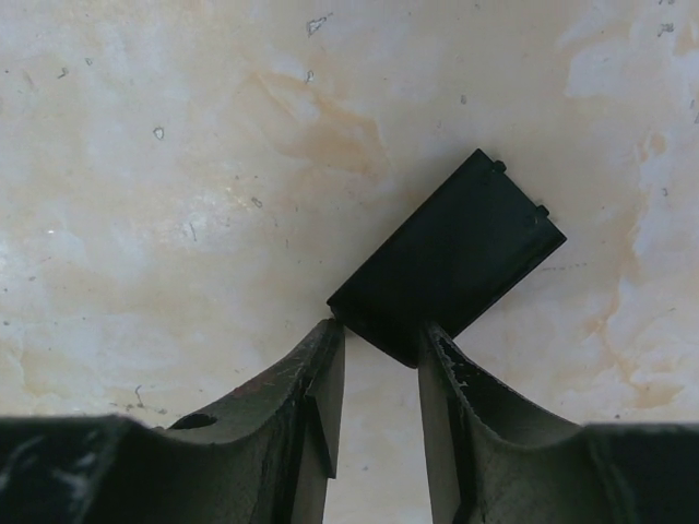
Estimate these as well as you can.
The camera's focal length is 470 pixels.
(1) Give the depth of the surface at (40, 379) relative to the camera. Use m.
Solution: 0.16
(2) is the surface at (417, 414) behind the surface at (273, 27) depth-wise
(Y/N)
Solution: Y
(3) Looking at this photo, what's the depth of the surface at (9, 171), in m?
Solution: 0.12
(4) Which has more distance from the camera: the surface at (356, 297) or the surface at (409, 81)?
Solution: surface at (356, 297)
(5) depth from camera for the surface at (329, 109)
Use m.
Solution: 0.12
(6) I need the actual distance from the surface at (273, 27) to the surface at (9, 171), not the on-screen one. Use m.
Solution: 0.07
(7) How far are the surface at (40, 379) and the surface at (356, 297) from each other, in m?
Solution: 0.10
